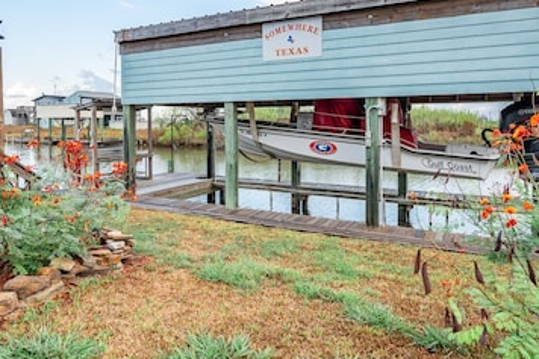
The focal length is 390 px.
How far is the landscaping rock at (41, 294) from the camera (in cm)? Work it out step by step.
Edge pixels: (24, 305), (65, 283)
Actual span: about 38.8 cm
Span in the image = sqrt((65 - 24)^2 + (305 - 283)^2) = 47 px
Distance from the camera = focal length * actual span / span in the image = 390 * 38.8 / 47 = 322.0 cm
